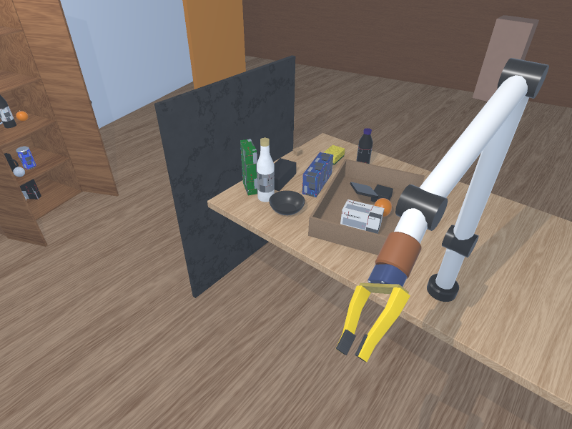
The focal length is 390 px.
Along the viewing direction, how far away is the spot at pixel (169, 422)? 144 cm
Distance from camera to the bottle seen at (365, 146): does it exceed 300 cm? no
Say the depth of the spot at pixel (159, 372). 160 cm
